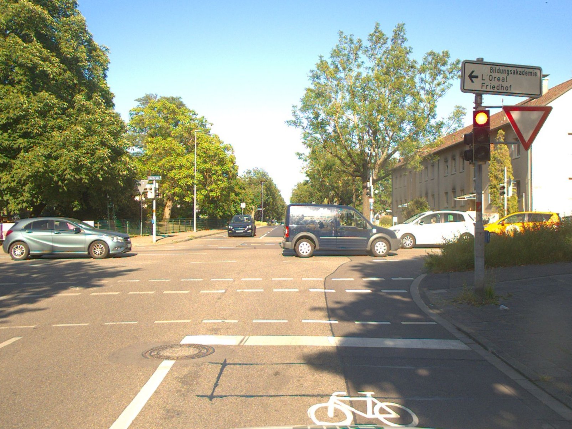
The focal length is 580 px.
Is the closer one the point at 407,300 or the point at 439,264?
the point at 407,300

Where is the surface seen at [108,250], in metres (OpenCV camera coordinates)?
(-6.25, 1.21, 20.65)

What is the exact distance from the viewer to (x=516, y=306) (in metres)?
8.86

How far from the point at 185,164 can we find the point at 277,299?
42.2m

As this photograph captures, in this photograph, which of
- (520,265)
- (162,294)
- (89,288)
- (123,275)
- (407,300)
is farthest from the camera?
(123,275)

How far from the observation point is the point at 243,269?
51.8 ft

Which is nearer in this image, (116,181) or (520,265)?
(520,265)

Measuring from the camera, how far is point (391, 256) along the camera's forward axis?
19966mm

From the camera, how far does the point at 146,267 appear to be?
55.6 ft

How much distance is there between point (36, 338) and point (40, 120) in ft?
82.4

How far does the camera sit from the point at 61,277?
14.5 metres

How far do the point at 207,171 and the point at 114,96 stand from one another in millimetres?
13564

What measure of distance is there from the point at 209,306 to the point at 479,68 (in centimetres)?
584

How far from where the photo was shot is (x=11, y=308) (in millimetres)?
10005

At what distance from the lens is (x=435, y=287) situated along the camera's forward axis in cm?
1148

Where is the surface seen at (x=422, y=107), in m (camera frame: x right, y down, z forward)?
(9.79, -7.37, 41.20)

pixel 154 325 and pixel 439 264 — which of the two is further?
pixel 439 264

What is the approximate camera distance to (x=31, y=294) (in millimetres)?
11842

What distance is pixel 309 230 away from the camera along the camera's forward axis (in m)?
20.0

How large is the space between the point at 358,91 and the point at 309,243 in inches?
611

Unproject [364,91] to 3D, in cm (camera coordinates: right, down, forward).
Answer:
(469, -695, 3408)

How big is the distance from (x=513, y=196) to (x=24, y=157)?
26.4 meters

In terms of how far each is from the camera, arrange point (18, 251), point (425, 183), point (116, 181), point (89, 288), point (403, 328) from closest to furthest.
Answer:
1. point (403, 328)
2. point (89, 288)
3. point (18, 251)
4. point (116, 181)
5. point (425, 183)
